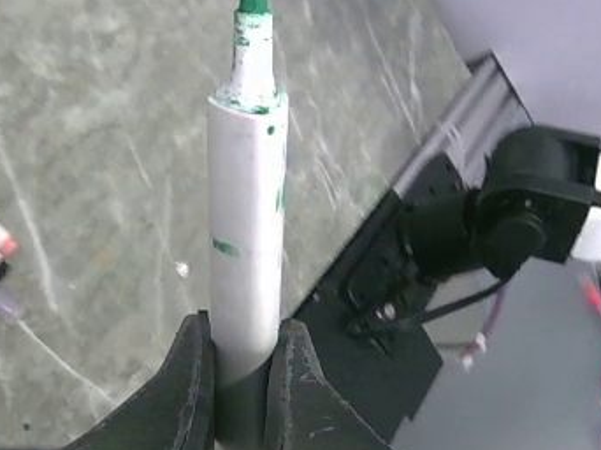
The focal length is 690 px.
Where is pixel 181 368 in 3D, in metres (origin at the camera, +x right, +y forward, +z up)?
(-0.019, 0.108, -0.023)

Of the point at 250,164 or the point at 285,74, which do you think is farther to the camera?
the point at 285,74

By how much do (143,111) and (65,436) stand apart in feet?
0.617

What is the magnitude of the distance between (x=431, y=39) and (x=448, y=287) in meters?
0.249

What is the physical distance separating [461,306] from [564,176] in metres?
0.150

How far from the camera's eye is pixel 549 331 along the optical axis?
0.674m

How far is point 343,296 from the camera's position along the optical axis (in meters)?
0.475

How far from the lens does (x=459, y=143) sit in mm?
648

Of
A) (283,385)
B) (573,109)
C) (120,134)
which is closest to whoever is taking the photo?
(283,385)

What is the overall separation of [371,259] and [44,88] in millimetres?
251

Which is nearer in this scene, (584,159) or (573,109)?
(584,159)

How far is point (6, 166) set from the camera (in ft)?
1.107

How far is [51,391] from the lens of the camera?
32.2 cm

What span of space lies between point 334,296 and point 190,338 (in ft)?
1.156

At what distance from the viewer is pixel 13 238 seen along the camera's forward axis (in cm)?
32.8

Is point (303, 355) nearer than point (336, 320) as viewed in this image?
Yes

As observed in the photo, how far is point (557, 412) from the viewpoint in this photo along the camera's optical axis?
64.5cm

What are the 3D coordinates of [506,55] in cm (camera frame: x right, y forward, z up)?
(21.9, 74.1, 17.9)

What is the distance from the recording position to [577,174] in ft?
1.462

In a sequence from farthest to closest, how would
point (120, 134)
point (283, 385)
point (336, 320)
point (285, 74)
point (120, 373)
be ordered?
point (285, 74), point (336, 320), point (120, 134), point (120, 373), point (283, 385)

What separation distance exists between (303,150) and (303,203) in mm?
41

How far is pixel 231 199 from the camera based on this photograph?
4.19 inches

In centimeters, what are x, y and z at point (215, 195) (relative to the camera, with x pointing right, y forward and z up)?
(-1.3, 10.8, 0.4)
